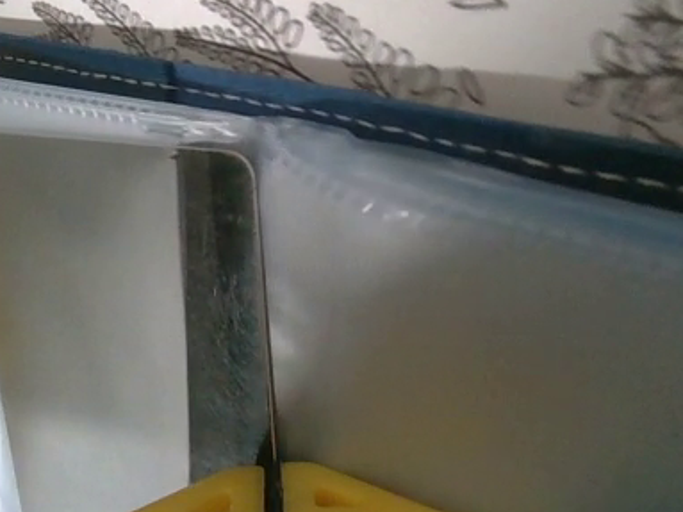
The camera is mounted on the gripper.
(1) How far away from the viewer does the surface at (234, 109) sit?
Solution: 3 in
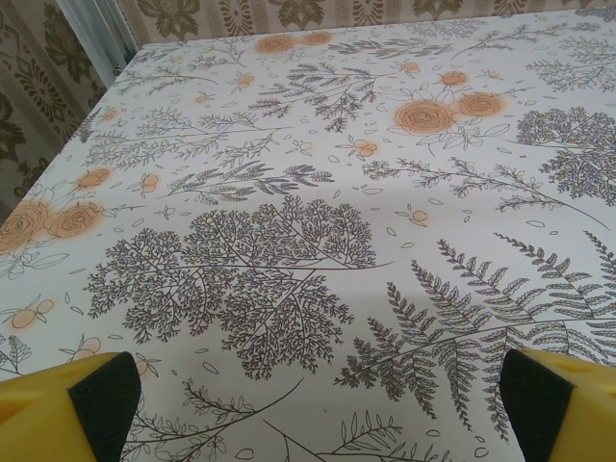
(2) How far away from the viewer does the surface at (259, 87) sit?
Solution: 12 in
